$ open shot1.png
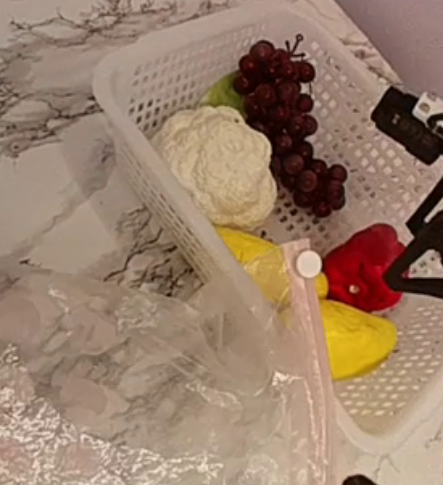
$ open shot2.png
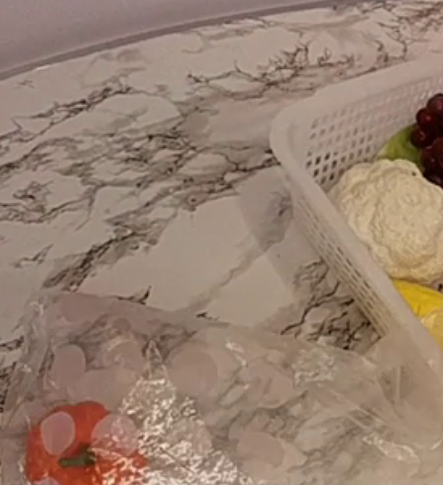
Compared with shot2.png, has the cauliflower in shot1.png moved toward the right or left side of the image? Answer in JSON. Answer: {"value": "left"}
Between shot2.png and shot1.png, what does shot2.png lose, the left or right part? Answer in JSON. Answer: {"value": "right"}
